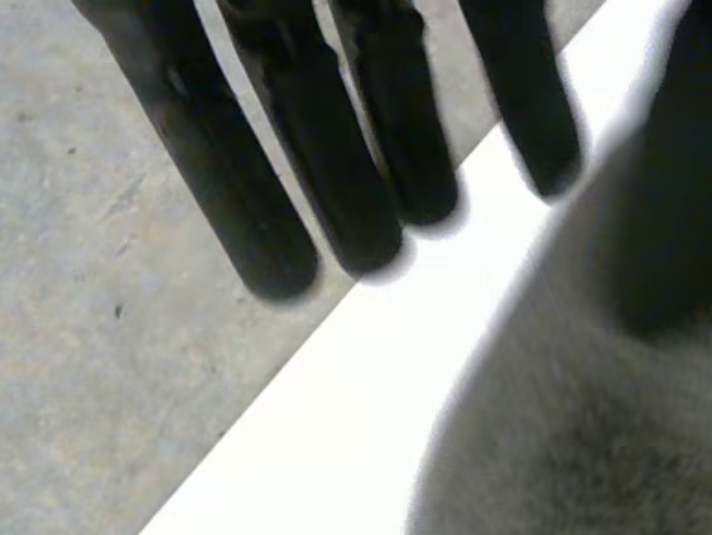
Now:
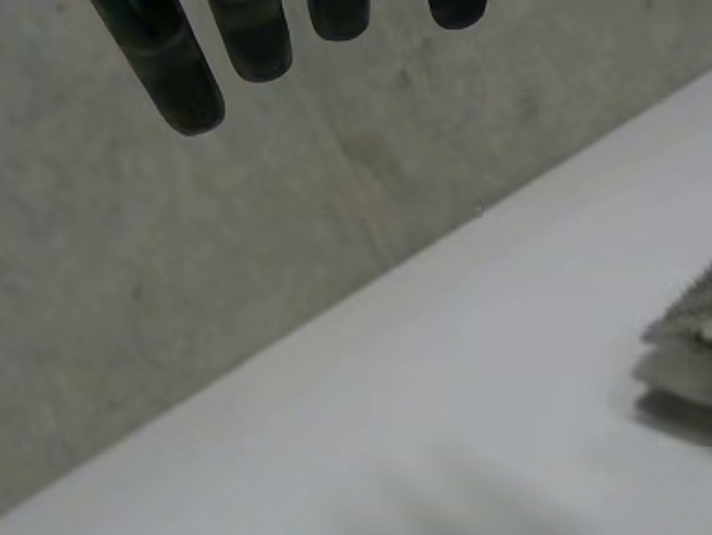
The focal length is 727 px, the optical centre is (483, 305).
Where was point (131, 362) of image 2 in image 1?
[141, 404]
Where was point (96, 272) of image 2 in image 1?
[54, 296]
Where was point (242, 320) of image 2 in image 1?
[268, 308]
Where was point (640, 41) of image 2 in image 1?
out of view
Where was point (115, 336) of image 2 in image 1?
[107, 376]
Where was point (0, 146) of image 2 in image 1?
out of view
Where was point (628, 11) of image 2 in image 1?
out of view
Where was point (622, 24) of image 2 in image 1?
out of view
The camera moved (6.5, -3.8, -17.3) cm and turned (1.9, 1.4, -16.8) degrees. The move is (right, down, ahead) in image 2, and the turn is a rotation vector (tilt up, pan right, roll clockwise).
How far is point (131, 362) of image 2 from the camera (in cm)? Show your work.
Same point in image 1: (141, 404)
Lens distortion: small
With the camera's turn undone = (141, 404) rotated by (-1.9, -1.4, 16.8) degrees = (100, 322)
Parallax in y = 322 − 362 = -40 px
Pixels from centre = 322 − 305 = 17 px
Depth = (focal length × move down − pixels from centre × move ahead) / parallax = (727 × (-3.8) − 17 × (-17.3)) / (-40) = (-2762.6 − (-294.1)) / (-40) = -2468.5 / (-40) = 61.7 cm
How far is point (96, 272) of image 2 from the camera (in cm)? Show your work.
Same point in image 1: (54, 296)
Lens distortion: small
With the camera's turn undone = (54, 296) rotated by (-1.9, -1.4, 16.8) degrees = (49, 192)
Parallax in y = 192 − 272 = -80 px
Pixels from centre = 192 − 305 = -113 px
Depth = (focal length × move down − pixels from centre × move ahead) / parallax = (727 × (-3.8) − (-113) × (-17.3)) / (-80) = (-2762.6 − 1954.9) / (-80) = -4717.5 / (-80) = 59.0 cm
